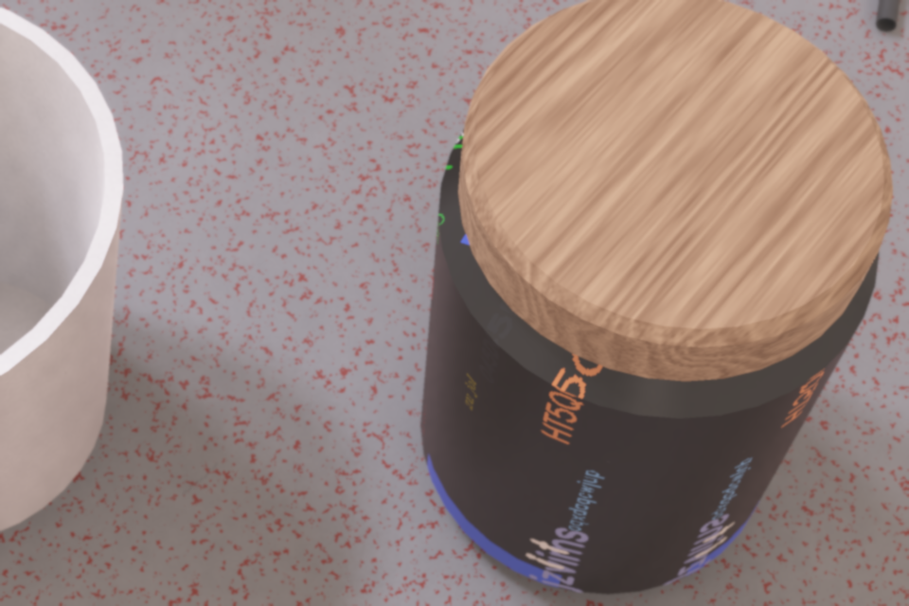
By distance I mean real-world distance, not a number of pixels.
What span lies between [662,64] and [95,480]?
0.499ft

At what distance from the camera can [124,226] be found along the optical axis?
1.192ft

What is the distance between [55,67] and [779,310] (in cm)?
13.8

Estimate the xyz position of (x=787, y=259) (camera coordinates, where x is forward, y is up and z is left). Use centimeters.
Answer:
(24.1, 0.7, -5.1)

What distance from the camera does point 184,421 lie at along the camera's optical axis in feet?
1.114

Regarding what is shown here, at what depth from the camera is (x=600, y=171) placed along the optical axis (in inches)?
9.73

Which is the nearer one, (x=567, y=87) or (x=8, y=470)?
(x=567, y=87)

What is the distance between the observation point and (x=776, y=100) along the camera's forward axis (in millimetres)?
256

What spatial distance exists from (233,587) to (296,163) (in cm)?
10.6

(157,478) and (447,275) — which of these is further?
(157,478)

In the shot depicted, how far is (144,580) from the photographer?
321 millimetres

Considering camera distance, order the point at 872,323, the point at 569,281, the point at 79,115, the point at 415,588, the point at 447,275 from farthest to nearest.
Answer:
1. the point at 872,323
2. the point at 415,588
3. the point at 79,115
4. the point at 447,275
5. the point at 569,281

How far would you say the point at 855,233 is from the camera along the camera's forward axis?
24.4 cm

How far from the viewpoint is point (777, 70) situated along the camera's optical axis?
0.259m

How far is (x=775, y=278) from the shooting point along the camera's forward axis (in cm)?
23.9

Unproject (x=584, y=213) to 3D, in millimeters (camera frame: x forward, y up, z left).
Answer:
(243, 14, -20)

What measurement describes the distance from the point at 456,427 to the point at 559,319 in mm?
59
